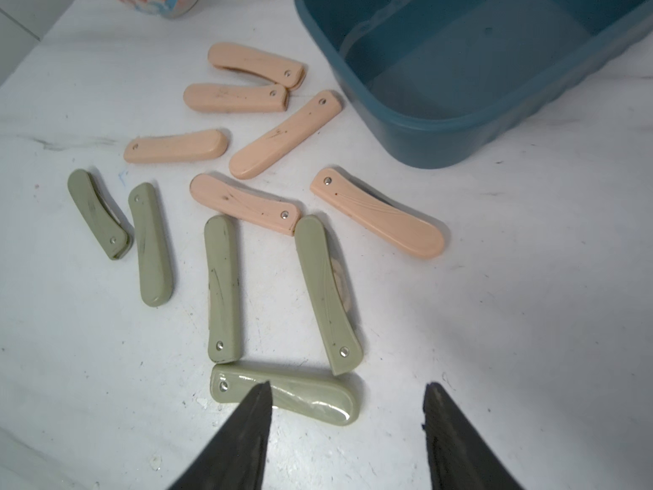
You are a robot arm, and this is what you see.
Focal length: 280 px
Left or right: where is the patterned cup relative to the jaws?
Answer:
Left.
Along the gripper's pointing direction, would the patterned cup lie beyond a 20cm advance?
Answer:
Yes.
In the end effector frame, what up/down move lines me up with the patterned cup? Measure in cm.
Answer:
Up by 15.2cm.
